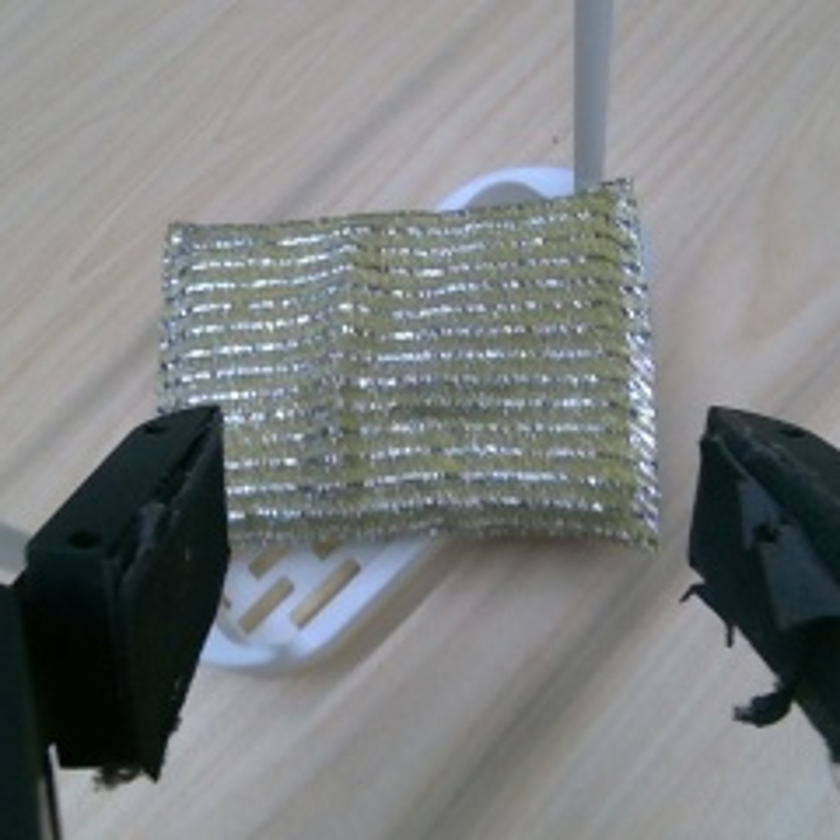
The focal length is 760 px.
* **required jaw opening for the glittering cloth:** 8.0 cm
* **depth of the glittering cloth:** 18.4 cm
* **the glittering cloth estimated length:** 12.1 cm
